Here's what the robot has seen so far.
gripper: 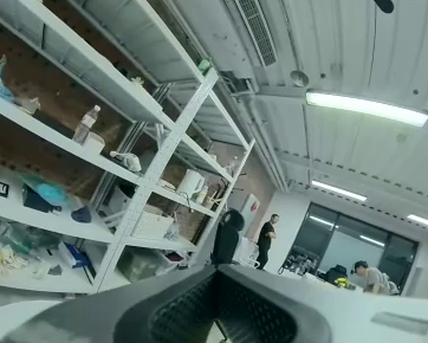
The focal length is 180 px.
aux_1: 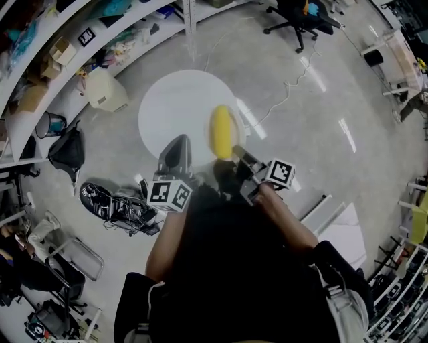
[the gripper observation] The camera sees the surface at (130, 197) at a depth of 4.7 ft.
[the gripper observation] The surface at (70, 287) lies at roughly 2.7 ft from the camera.
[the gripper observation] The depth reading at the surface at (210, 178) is 8.8 ft.
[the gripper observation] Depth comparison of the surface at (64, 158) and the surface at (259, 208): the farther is the surface at (259, 208).
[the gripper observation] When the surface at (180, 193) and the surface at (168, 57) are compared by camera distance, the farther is the surface at (180, 193).
